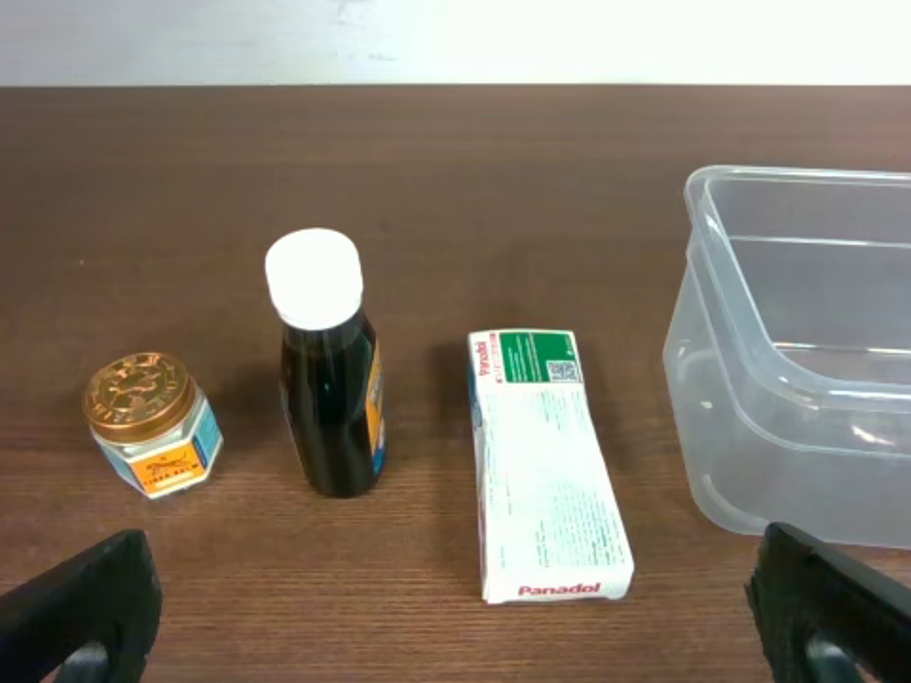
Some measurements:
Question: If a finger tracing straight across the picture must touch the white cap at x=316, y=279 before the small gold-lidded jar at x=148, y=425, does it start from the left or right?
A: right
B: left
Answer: A: right

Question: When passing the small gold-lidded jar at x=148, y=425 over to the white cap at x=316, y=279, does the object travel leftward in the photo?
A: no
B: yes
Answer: A: no

